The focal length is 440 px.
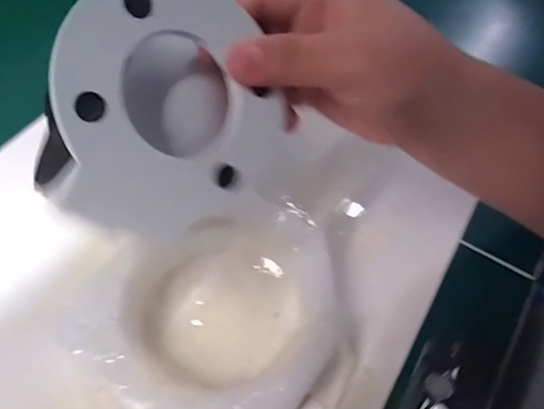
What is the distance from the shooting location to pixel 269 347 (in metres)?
0.270

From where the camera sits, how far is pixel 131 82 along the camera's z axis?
0.174 m

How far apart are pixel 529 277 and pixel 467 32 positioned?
1.529ft

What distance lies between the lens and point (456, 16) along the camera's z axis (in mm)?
644

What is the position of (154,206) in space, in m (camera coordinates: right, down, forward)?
(-0.049, 0.001, 0.184)

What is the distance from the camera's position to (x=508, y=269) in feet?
1.047

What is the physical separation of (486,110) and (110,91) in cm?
16.8

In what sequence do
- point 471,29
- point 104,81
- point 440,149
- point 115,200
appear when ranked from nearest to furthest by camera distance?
point 104,81, point 115,200, point 440,149, point 471,29

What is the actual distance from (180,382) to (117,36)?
190 millimetres

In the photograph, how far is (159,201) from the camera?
182 mm

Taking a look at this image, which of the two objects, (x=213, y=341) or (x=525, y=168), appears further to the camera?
(x=213, y=341)

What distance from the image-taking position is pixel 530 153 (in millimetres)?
231

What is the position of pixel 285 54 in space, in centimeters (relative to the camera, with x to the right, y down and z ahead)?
(0.5, -6.0, 18.0)

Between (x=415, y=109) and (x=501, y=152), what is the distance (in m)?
0.063

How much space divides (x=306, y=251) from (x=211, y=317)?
0.250 feet

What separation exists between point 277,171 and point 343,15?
0.165 meters

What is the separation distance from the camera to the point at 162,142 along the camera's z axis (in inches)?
7.17

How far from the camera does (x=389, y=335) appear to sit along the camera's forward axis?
0.289m

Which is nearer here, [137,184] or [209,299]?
[137,184]

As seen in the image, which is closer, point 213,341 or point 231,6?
point 231,6

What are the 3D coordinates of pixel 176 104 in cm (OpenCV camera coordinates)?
(-4.1, -4.2, 18.6)

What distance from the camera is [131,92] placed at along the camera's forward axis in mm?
174

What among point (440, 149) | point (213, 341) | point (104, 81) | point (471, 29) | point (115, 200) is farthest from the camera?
point (471, 29)
